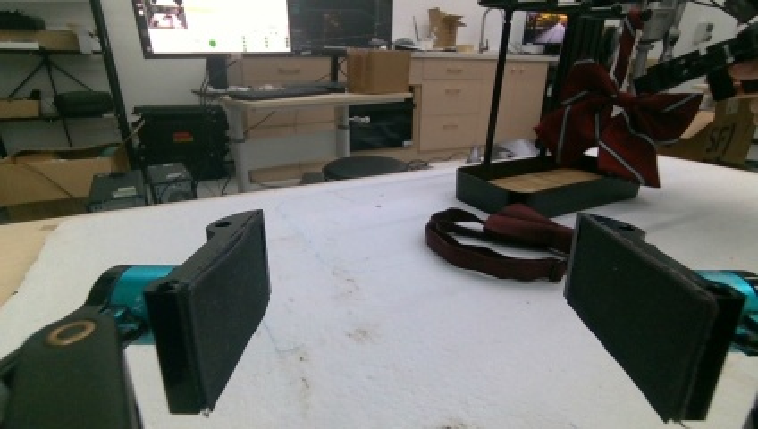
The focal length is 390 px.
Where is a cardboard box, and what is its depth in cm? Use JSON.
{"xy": [378, 67], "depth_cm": 161.6}
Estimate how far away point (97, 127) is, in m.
2.442
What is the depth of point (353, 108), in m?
2.713
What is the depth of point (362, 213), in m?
0.371
